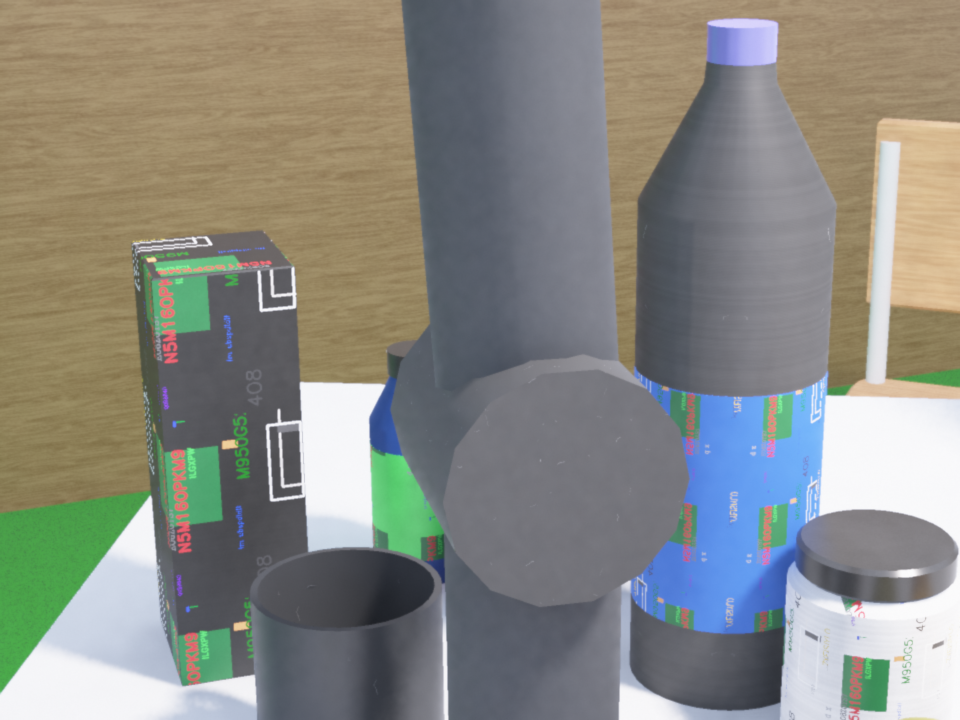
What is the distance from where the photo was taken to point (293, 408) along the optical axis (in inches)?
31.35

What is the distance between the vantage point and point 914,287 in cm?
247.6

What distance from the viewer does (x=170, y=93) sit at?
10.354 feet

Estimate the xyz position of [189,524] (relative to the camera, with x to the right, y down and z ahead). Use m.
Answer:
(-0.136, 0.077, 0.797)

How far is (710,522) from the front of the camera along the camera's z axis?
30.18 inches

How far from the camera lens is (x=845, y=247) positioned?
3802 mm

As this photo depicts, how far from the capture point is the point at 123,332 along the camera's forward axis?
128.16 inches

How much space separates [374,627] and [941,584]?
240 mm

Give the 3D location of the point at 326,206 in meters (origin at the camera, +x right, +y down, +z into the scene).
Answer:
(-0.300, -0.300, 3.330)

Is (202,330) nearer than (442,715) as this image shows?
No

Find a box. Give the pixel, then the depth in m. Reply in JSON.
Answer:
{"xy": [219, 435], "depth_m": 0.789}

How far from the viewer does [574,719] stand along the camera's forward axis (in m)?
0.58

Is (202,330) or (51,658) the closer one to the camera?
(202,330)

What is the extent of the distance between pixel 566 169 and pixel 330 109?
2.81m

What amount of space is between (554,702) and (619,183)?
9.929 ft

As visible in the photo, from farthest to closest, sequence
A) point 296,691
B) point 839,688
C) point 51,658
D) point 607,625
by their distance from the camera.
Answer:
point 51,658 → point 839,688 → point 296,691 → point 607,625

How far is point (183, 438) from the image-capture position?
2.572 feet

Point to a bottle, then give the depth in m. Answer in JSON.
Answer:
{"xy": [732, 374], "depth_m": 0.743}

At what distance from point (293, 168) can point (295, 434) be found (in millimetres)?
2530
